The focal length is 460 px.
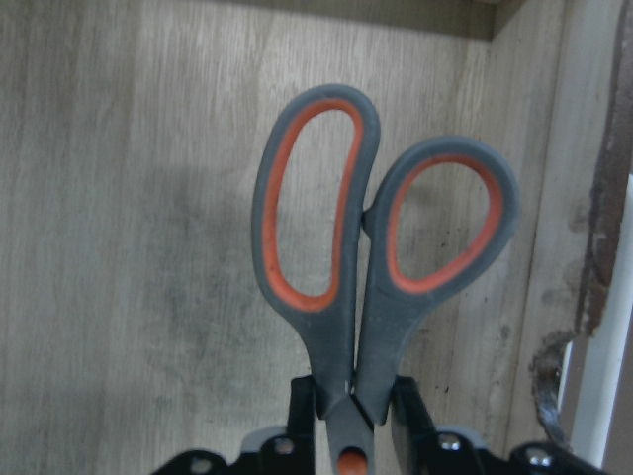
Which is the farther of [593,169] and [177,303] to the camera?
[177,303]

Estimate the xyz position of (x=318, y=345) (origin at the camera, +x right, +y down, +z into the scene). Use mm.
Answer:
(0, 33, 144)

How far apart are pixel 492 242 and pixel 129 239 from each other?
0.143 metres

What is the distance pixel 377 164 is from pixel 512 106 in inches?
2.41

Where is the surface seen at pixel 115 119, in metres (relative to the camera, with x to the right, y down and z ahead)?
(-0.083, -0.049, 0.188)

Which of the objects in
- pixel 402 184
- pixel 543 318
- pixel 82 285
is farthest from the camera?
pixel 82 285

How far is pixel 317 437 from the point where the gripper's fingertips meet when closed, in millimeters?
64

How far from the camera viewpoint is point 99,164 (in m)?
0.189

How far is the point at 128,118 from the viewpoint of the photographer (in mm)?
188

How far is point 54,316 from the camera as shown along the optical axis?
0.637 ft

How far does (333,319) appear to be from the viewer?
0.142 metres

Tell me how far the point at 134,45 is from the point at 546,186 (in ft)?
0.563

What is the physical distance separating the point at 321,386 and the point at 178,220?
9.5 centimetres

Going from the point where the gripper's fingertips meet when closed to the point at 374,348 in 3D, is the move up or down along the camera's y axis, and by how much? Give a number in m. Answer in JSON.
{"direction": "up", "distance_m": 0.023}

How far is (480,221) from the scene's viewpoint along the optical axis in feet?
0.678

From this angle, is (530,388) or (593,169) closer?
(593,169)

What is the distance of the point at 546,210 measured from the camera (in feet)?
0.568

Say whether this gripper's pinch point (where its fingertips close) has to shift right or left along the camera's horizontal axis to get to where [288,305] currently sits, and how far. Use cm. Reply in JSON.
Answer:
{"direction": "left", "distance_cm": 2.1}

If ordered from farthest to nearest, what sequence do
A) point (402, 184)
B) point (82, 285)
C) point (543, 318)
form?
point (82, 285)
point (543, 318)
point (402, 184)

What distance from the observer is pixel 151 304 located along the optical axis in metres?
0.199

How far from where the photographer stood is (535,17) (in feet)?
0.601

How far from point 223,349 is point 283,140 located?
0.105 metres

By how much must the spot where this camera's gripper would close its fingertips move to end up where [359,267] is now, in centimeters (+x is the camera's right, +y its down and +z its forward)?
(0.5, -4.6, 2.7)

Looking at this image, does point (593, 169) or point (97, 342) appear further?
point (97, 342)

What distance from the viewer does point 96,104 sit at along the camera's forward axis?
186 millimetres

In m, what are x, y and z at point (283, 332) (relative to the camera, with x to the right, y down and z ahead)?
(-0.015, 0.042, 0.208)

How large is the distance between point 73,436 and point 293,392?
0.392 feet
